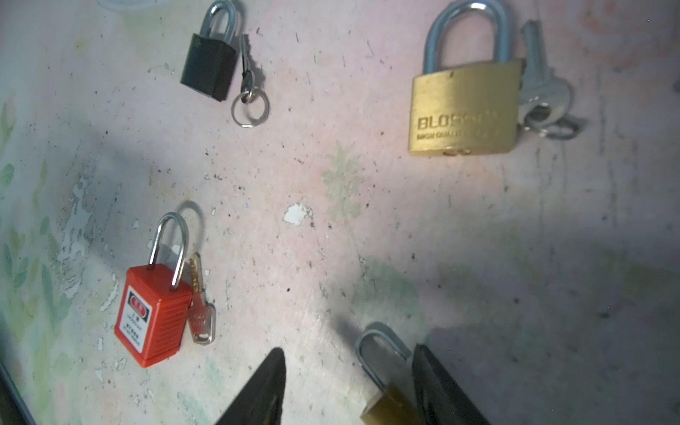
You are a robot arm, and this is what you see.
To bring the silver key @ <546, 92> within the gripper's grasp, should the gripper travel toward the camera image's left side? No.
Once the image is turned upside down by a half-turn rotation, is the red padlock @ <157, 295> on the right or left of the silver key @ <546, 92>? Right.
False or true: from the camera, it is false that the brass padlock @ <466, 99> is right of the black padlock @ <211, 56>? False.
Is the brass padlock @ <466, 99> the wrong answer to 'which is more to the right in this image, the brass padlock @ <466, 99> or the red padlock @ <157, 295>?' No.
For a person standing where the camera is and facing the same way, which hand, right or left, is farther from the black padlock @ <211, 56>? Right.
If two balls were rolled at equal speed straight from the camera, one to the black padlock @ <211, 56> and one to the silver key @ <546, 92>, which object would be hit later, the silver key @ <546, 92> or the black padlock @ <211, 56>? The black padlock.
